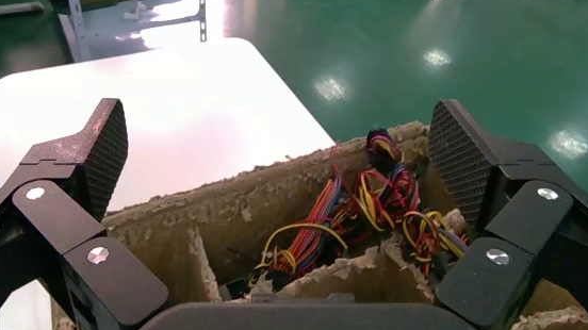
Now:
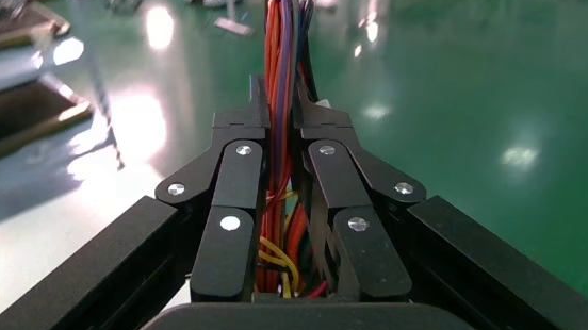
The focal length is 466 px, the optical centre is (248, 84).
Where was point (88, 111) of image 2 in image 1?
out of view
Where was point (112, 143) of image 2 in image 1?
[200, 19]
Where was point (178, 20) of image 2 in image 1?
out of view
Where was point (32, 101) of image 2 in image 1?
out of view
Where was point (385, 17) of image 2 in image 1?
out of view
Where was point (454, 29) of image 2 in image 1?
out of view
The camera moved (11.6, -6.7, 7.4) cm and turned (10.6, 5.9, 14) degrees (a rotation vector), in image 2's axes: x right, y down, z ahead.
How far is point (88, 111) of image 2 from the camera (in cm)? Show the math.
In image 1: out of view, so can't triangulate
Estimated depth ≈ 177.6 cm
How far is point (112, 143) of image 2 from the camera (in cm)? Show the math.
In image 1: (200, 19)
Lens distortion: small
With the camera's turn undone = (200, 19) rotated by (-10.6, -5.9, -14) degrees = (148, 124)
Shift in x = 148 − 112 = 36 px
Pixels from centre = 148 − 248 = -100 px
Depth = (focal length × move right − pixels from centre × move ahead) ÷ shift = (466 × 11.6 − (-100) × 7.4) ÷ 36 = (5405.6 − (-740)) ÷ 36 = 6145.6 ÷ 36 = 170.7 cm
